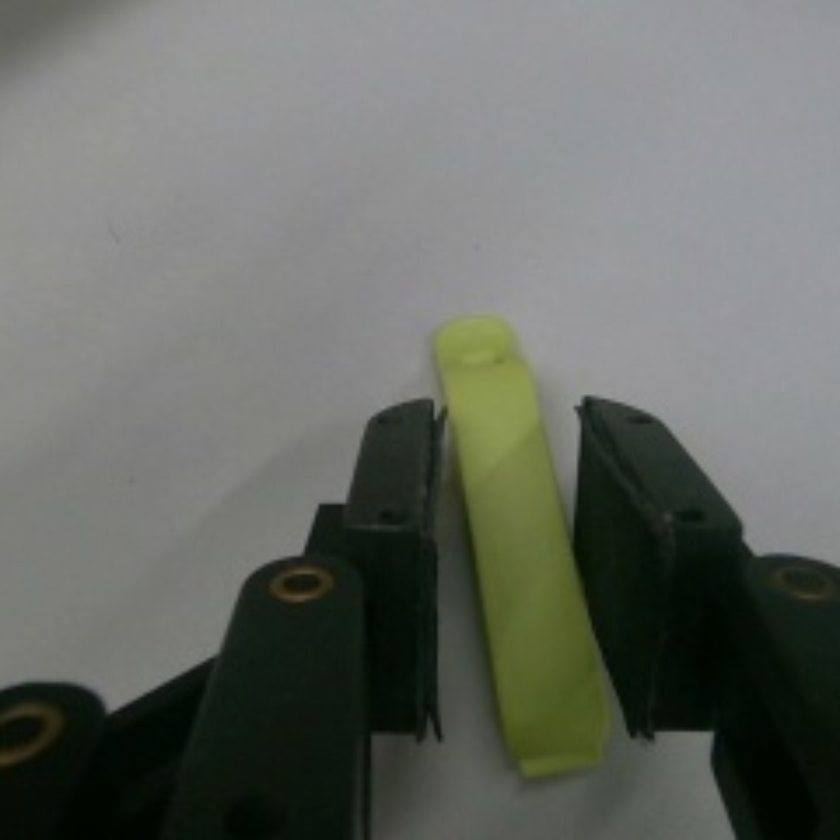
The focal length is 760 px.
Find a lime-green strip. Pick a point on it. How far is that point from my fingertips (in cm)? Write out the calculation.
Where the fingertips would meet: at (499, 463), depth ≈ 11.2 cm
Lime-green strip: at (540, 638), depth ≈ 8.5 cm
Forward = object depth − fingertip depth = 8.5 − 11.2 = -2.7 cm
Right of the fingertips ≈ 0.2 cm
Down from the fingertips ≈ 1.8 cm
Distance = √(forward² + right² + down²) = √((-2.7)² + 0.2² + 1.8²) = 3.3 cm
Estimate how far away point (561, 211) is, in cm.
13.4
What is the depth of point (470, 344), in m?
0.118
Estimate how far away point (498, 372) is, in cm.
10.1
